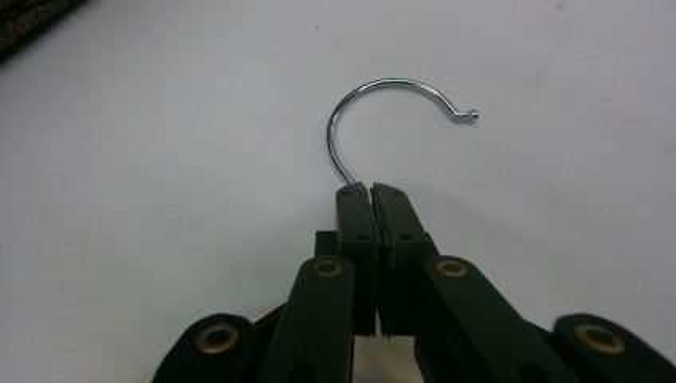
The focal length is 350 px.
[request] For the log: distance between pixel x=310, y=18 and the shiny silver metal hook seen at x=393, y=83 (centimeters)?
[reply] 5
[request] Range to pixel x=75, y=48 (centimeters)?
[reply] 15
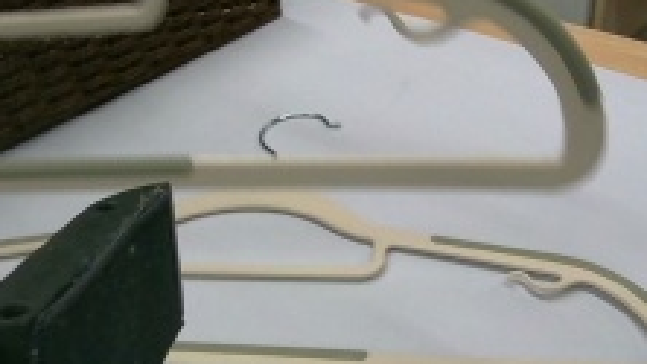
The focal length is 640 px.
[request] For the log: distance between pixel x=164, y=152 and pixel x=21, y=141 (centimeters)?
[reply] 11
[request] Range to pixel x=164, y=152 (centimeters)?
[reply] 42
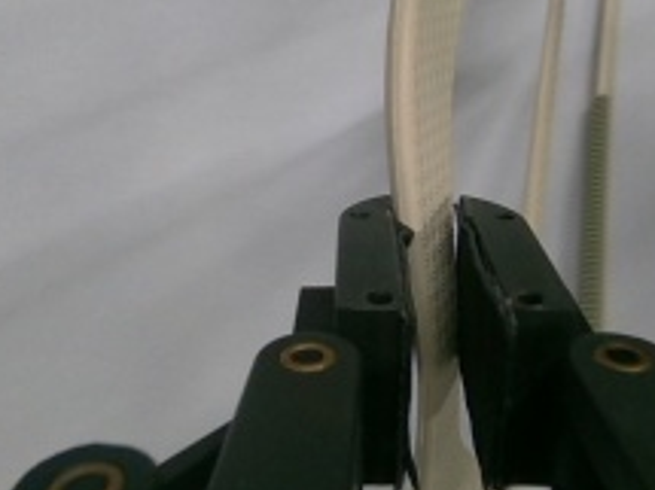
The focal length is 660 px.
[request] For the log: distance between pixel x=217, y=241 and pixel x=479, y=25 (centimeters)?
[reply] 13
[request] Range to pixel x=519, y=412 (centimeters)?
[reply] 8
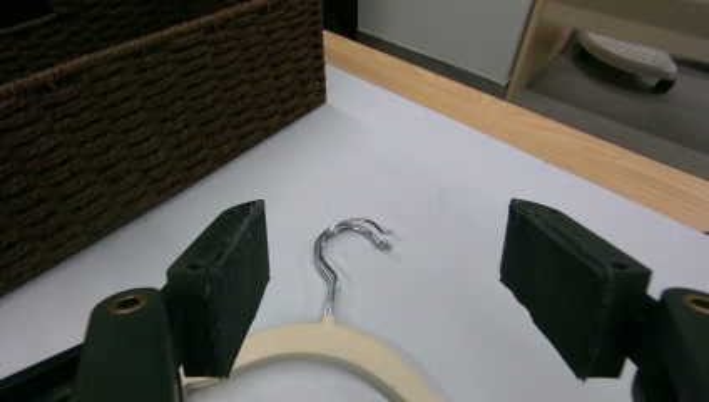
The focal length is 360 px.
[request] For the log: distance between pixel x=346, y=309 and pixel x=375, y=278 (centimeters)?
[reply] 3
[request] Range to pixel x=475, y=225 (centimeters)?
[reply] 28
